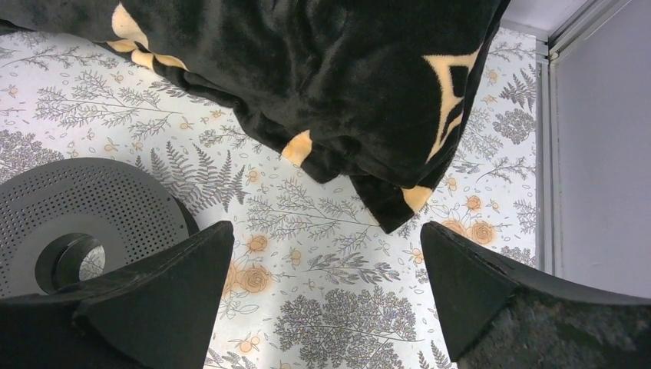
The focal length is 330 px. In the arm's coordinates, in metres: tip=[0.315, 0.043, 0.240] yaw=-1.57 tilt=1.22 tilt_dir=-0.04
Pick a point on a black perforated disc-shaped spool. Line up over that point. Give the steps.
Black perforated disc-shaped spool: at (75, 199)
Where the gripper would land: (304, 275)
Gap right in the picture ≈ -0.214 m
Gap up in the picture ≈ 0.059 m
Picture right, in the arm's axes = (cos(yaw), sin(yaw)) = (cos(-1.57), sin(-1.57)) = (0.001, -1.000)
Picture up, in the arm's axes = (-sin(yaw), cos(yaw)) = (1.000, 0.001)
Move = gap right * picture right + gap up * picture up = -0.214 * (0.001, -1.000) + 0.059 * (1.000, 0.001) = (0.059, 0.214) m
New position = tip + move = (0.315, 0.043) + (0.059, 0.214) = (0.374, 0.257) m
Length of the move = sqrt(0.059^2 + 0.214^2) = 0.222 m
Already lined up (within 0.02 m)? 0.222 >= 0.02, so no
